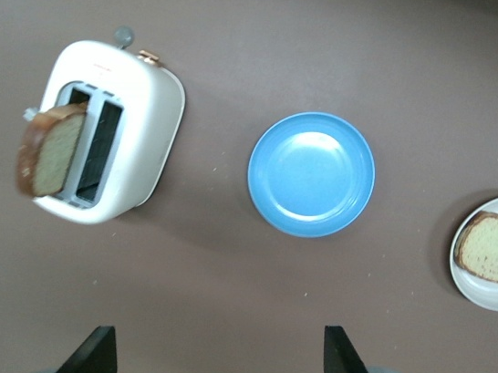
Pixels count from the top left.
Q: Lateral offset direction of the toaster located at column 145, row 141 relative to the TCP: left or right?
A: left
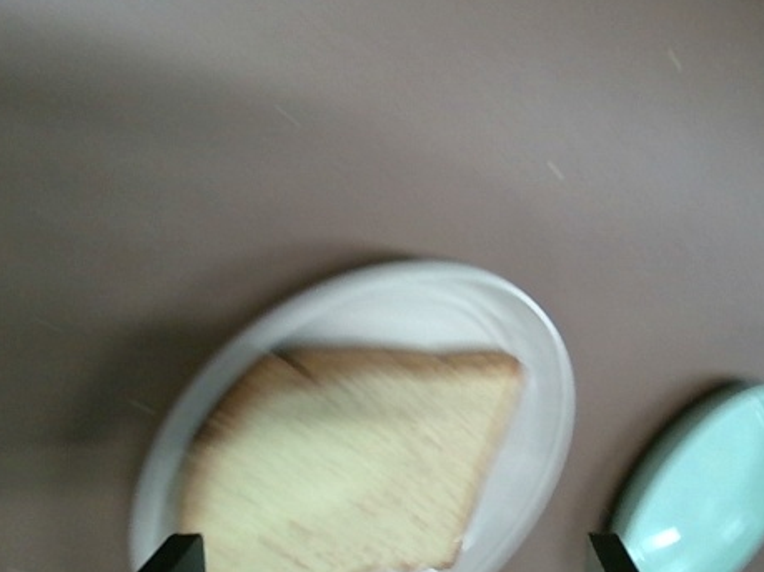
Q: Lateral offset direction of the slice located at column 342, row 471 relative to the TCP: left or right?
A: left
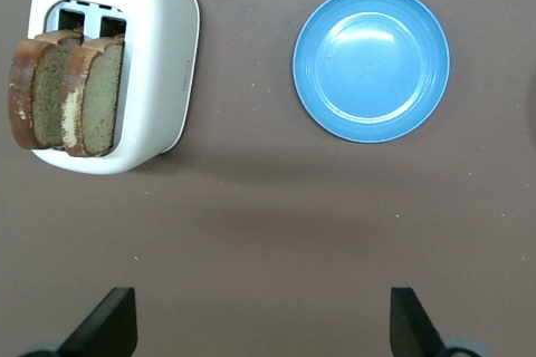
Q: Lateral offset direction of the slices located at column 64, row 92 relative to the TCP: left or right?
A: left
